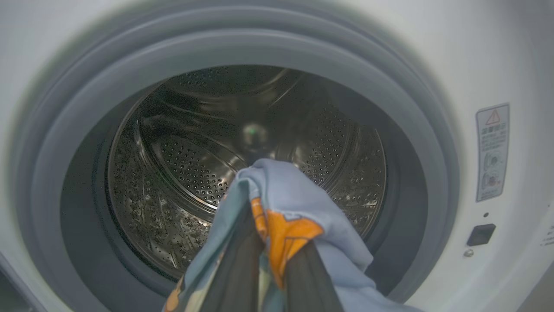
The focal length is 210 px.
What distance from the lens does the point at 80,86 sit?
85mm

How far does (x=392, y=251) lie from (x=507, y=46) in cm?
15.2

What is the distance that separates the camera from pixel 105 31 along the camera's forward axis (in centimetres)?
7.7

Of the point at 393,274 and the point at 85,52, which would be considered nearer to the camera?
the point at 85,52

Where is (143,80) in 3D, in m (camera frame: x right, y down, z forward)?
(-0.057, -0.030, 0.089)

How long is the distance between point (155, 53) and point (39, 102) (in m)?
0.054

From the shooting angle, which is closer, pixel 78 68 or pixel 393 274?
pixel 78 68

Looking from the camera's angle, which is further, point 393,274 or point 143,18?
point 393,274

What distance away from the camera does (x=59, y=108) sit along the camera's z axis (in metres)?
0.087

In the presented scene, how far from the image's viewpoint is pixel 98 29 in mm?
77

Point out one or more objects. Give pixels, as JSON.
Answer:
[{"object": "light blue garment", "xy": [298, 190]}, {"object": "grey gasket", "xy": [64, 152]}, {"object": "steel drum", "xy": [190, 165]}]

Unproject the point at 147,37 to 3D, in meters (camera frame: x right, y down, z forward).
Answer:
(-0.050, -0.044, 0.081)

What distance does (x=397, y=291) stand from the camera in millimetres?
168

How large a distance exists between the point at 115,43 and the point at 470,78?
0.162m

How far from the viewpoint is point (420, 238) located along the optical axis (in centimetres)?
14.7

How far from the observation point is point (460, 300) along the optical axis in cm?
18.4

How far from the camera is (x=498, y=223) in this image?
5.97 inches

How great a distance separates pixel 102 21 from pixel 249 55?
56 mm
